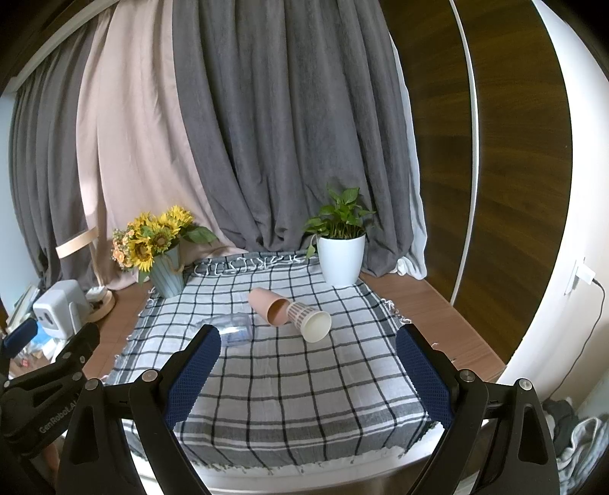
### Depth check: is the point at 415,368 in front of the point at 429,428 from the camera's point of view? Yes or no?
Yes

### Calculate the distance from the pink cup at 268,304 to the point at 289,395. Measure in cm.
20.8cm

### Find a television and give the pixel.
Television not found

